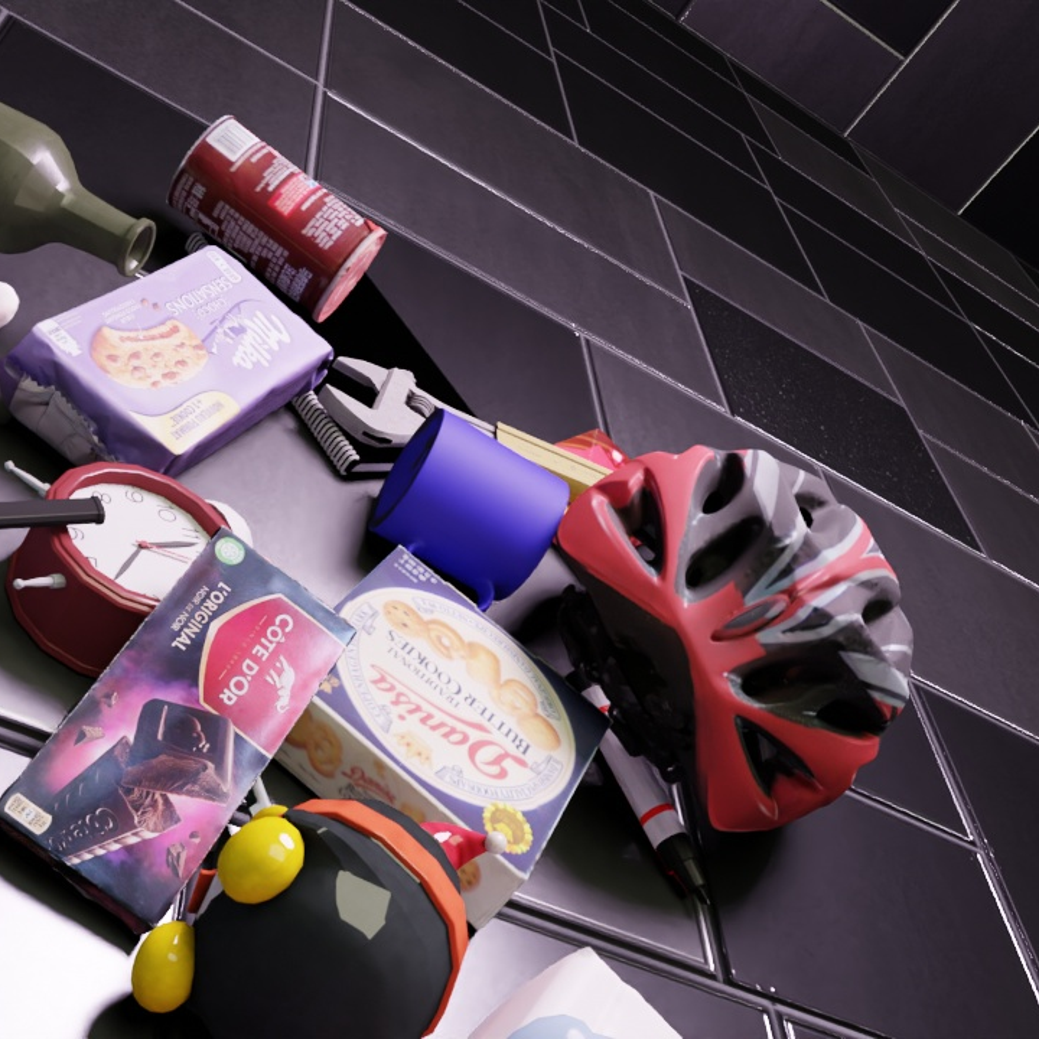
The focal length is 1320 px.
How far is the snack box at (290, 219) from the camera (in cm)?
83.3
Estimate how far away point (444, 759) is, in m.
0.609
